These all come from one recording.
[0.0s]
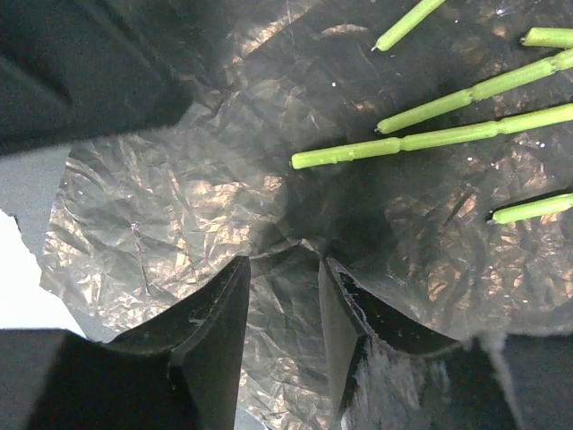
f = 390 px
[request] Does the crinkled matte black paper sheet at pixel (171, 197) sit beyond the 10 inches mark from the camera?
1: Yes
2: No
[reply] 2
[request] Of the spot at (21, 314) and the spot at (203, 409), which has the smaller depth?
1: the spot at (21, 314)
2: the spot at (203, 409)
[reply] 2
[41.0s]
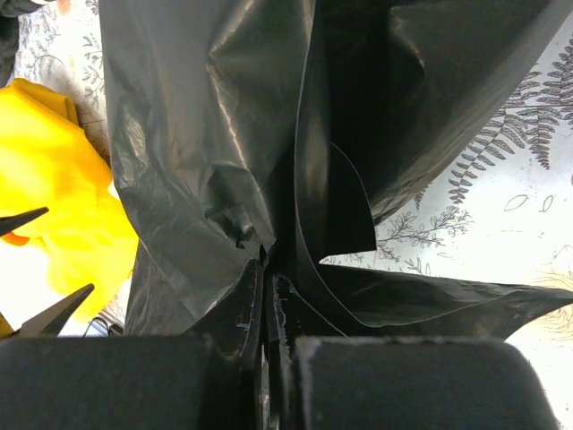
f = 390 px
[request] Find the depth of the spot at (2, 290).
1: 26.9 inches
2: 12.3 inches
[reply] 1
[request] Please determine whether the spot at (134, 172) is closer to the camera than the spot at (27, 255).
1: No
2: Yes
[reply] 2
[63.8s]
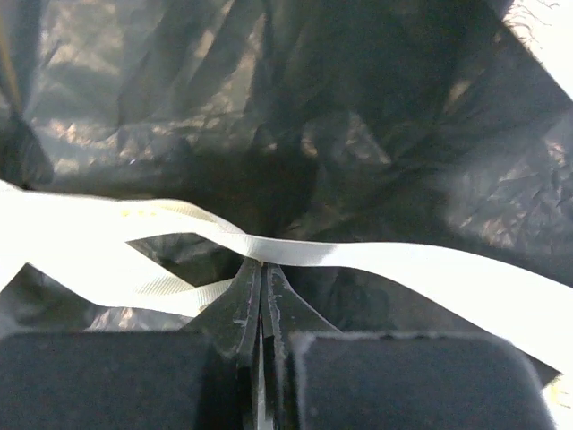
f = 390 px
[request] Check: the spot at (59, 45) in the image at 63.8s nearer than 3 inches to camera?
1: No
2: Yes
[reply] 1
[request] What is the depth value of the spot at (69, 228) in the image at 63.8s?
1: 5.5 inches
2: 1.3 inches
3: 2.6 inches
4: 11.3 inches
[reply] 1
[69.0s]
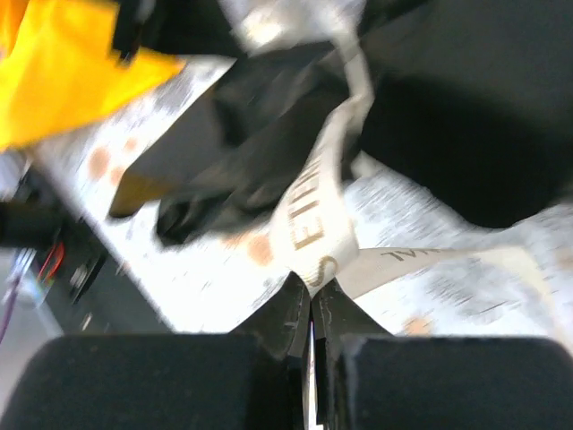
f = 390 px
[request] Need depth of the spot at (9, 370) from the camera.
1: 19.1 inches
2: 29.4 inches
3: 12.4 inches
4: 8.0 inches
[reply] 1
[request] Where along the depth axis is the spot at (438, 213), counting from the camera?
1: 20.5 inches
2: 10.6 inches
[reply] 2
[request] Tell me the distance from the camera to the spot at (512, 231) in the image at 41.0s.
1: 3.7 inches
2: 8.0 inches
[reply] 2
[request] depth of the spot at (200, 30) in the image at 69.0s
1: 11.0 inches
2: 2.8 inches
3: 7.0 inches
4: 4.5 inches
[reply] 1
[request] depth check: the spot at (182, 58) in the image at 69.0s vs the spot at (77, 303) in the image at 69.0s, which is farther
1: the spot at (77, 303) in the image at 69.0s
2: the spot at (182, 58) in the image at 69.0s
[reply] 1
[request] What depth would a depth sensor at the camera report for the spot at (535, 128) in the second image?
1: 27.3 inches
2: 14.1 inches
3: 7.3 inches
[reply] 3
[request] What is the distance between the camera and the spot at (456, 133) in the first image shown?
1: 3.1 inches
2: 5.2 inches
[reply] 2
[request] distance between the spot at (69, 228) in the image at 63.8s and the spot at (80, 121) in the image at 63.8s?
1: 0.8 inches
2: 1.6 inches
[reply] 2
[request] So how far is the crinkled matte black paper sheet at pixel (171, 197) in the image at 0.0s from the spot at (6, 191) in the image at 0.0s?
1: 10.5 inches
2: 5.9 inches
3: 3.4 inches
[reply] 3
